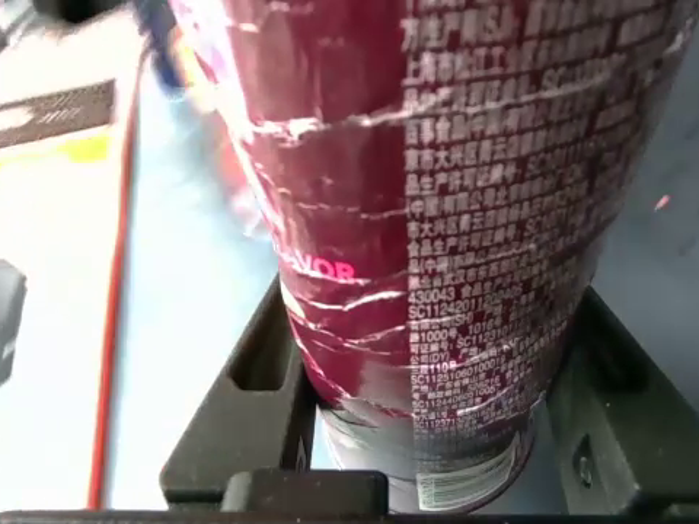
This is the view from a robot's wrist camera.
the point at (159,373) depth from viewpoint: 0.251 meters.
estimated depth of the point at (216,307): 0.274 meters.
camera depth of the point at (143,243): 0.318 meters.
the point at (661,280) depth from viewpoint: 0.227 meters.
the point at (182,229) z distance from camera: 0.325 meters.
